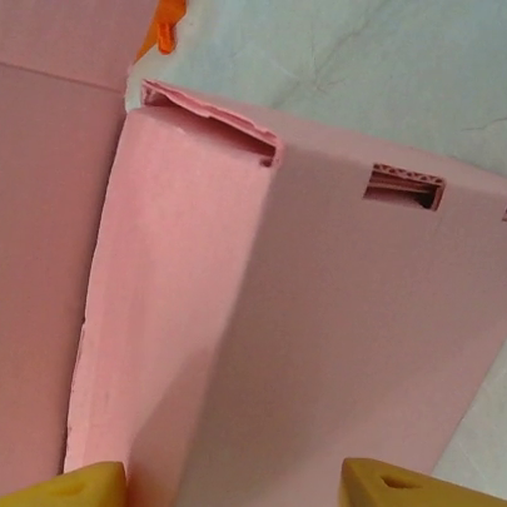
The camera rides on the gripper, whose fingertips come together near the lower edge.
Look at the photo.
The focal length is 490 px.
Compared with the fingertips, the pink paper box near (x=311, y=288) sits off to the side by 0.4 inches right.
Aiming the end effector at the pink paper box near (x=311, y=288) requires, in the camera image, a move up.
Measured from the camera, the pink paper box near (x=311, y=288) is 2.9 inches away.
